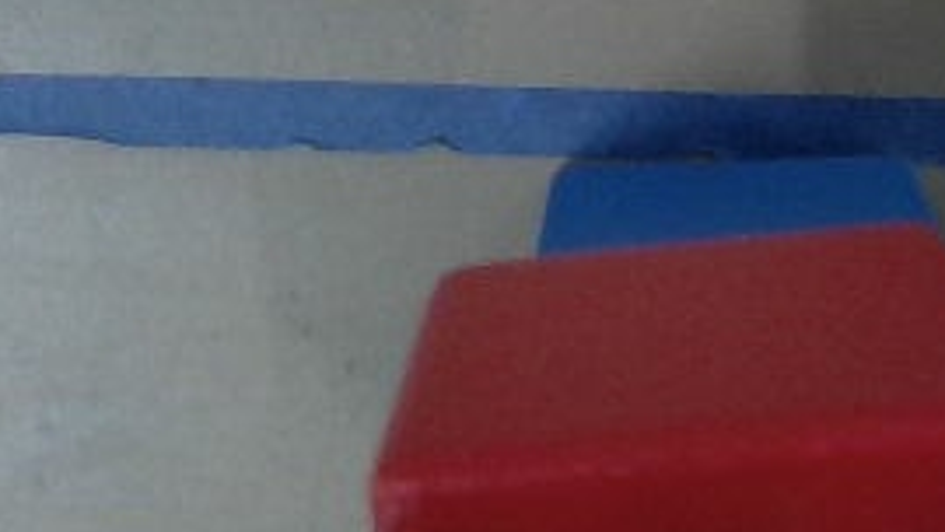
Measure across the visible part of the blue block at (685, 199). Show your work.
True size ≈ 4.7 cm
Edge pixels: (548, 209), (918, 183)
Size in the image = √((918 − 548)² + (209 − 183)²) = 371 px
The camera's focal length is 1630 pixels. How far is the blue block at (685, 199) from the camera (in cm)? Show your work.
Depth = focal length × true size / size in the image = 1630 × 4.7 / 371 = 20.6 cm
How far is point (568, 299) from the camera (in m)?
0.146
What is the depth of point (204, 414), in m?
0.237
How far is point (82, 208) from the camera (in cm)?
22.6
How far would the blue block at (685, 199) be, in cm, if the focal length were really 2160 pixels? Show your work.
Depth = focal length × true size / size in the image = 2160 × 4.7 / 371 = 27.4 cm
